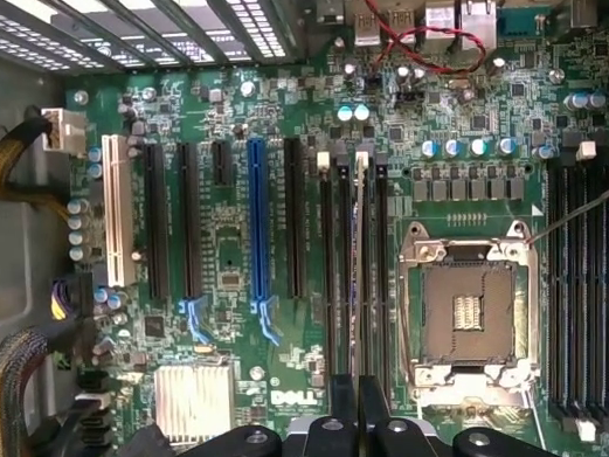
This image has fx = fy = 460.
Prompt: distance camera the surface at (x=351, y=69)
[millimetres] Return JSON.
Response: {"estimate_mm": 245}

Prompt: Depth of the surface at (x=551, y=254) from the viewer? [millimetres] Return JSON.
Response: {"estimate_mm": 249}

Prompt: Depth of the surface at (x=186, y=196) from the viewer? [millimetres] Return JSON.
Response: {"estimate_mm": 264}

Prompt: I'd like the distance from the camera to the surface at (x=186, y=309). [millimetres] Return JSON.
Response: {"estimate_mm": 261}

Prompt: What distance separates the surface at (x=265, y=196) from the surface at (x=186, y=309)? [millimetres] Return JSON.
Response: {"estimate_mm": 77}

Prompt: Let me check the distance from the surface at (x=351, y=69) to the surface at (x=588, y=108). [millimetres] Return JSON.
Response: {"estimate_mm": 131}

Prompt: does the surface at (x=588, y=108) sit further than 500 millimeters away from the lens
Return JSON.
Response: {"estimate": false}

